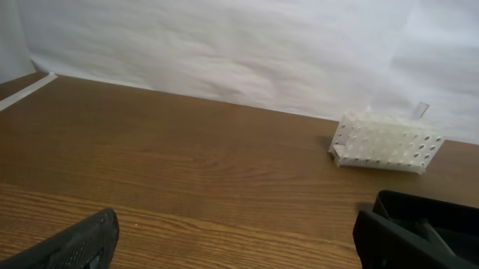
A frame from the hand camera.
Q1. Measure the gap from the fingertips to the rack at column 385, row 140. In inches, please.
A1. 17.4 inches.

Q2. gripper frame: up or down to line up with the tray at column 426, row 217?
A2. Down.

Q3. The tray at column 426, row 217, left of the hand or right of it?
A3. Right.

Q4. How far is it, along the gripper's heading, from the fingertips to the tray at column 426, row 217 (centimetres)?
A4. 19.8 centimetres.

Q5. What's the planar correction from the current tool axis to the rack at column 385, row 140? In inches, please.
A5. Right by 10.1 inches, then down by 5.2 inches.

